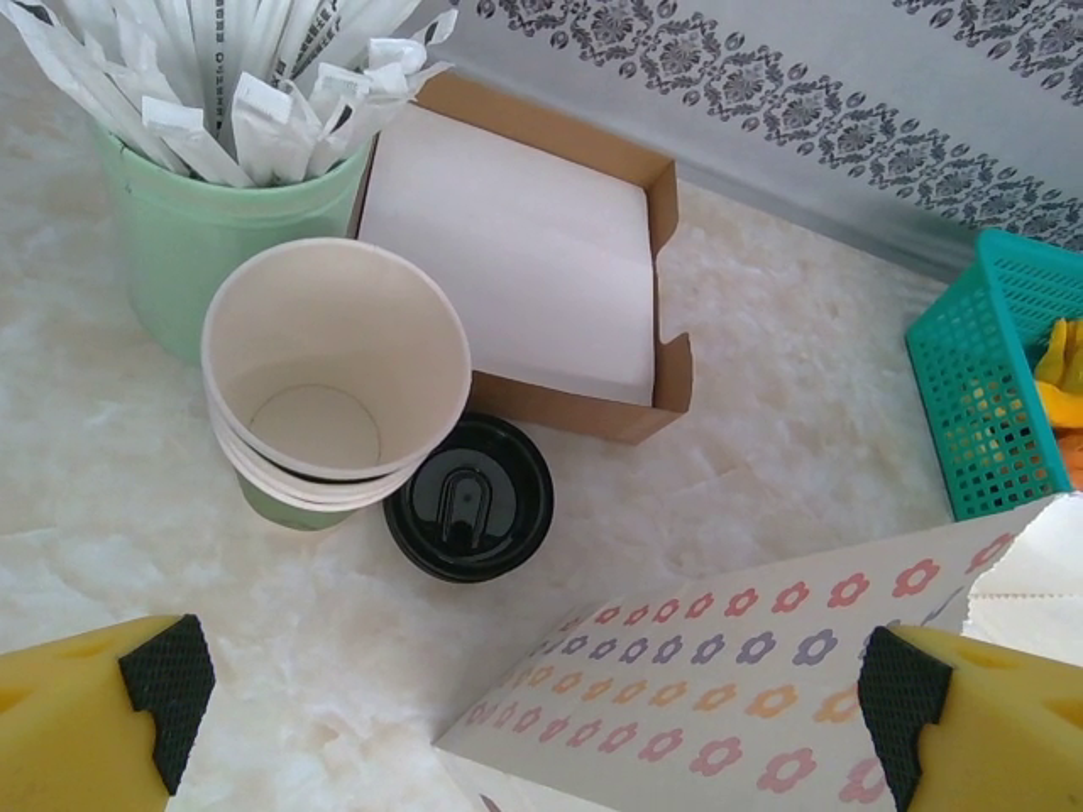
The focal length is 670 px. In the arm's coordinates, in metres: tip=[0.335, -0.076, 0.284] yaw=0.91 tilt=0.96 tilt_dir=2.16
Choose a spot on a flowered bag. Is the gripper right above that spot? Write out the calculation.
Flowered bag: pixel (704, 697)
Spot straight below the gripper: (302, 698)
Gap right in the image ≈ 0.096 m
Gap up in the image ≈ -0.001 m
Image right, in the arm's axes = (cos(yaw), sin(yaw)) = (cos(0.91), sin(0.91)) = (0.614, 0.790)
Image up, in the arm's axes = (-sin(yaw), cos(yaw)) = (-0.790, 0.614)
Move = gap right * image right + gap up * image up = 0.096 * (0.614, 0.790) + (-0.001) * (-0.790, 0.614) = (0.060, 0.075) m
Goal = tip + move = (0.335, -0.076) + (0.060, 0.075) = (0.395, -0.001) m
Length of the move = sqrt(0.060^2 + 0.075^2) = 0.096 m
Lined up (within 0.02 m)? 0.096 >= 0.02, so no
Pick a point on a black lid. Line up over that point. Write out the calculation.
Black lid: pixel (471, 515)
Spot straight below the gripper: (302, 698)
Gap right in the image ≈ 0.072 m
Gap up in the image ≈ 0.094 m
Image right, in the arm's axes = (cos(yaw), sin(yaw)) = (cos(0.91), sin(0.91)) = (0.614, 0.790)
Image up, in the arm's axes = (-sin(yaw), cos(yaw)) = (-0.790, 0.614)
Move = gap right * image right + gap up * image up = 0.072 * (0.614, 0.790) + 0.094 * (-0.790, 0.614) = (-0.030, 0.115) m
Goal = tip + move = (0.335, -0.076) + (-0.030, 0.115) = (0.305, 0.039) m
Length of the move = sqrt((-0.030)^2 + 0.115^2) = 0.119 m
Already lined up (within 0.02 m)? 0.119 >= 0.02, so no
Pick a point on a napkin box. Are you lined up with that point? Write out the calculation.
Napkin box: pixel (452, 97)
Spot straight below the gripper: (302, 698)
Gap right in the image ≈ 0.035 m
Gap up in the image ≈ 0.368 m
Image right, in the arm's axes = (cos(yaw), sin(yaw)) = (cos(0.91), sin(0.91)) = (0.614, 0.790)
Image up, in the arm's axes = (-sin(yaw), cos(yaw)) = (-0.790, 0.614)
Move = gap right * image right + gap up * image up = 0.035 * (0.614, 0.790) + 0.368 * (-0.790, 0.614) = (-0.269, 0.254) m
Goal = tip + move = (0.335, -0.076) + (-0.269, 0.254) = (0.066, 0.178) m
Length of the move = sqrt((-0.269)^2 + 0.254^2) = 0.370 m
Lined up (within 0.02 m)? 0.370 >= 0.02, so no
